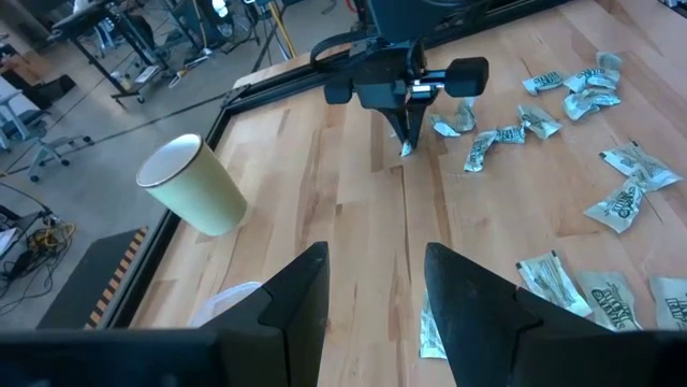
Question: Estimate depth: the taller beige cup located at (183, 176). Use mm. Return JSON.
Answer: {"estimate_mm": 409}

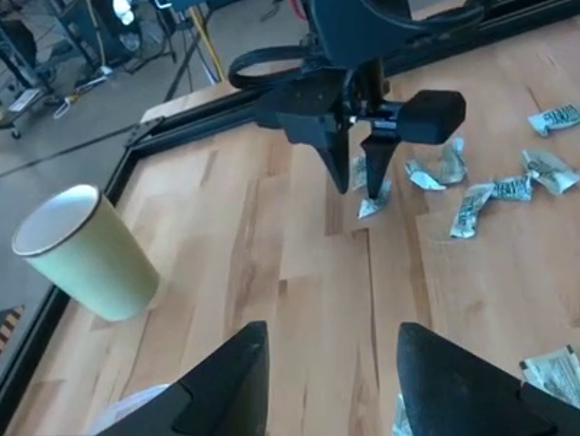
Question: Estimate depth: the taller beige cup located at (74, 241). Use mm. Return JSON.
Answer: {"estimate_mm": 412}

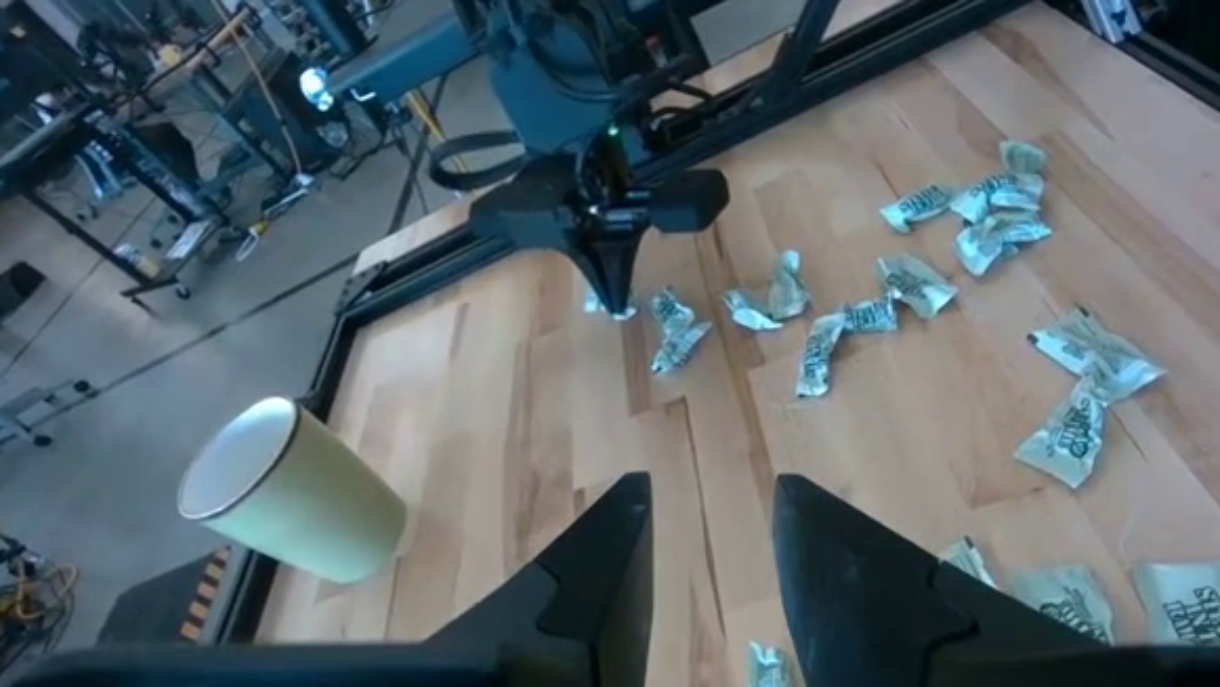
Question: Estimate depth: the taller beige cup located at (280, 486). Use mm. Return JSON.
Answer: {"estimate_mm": 417}

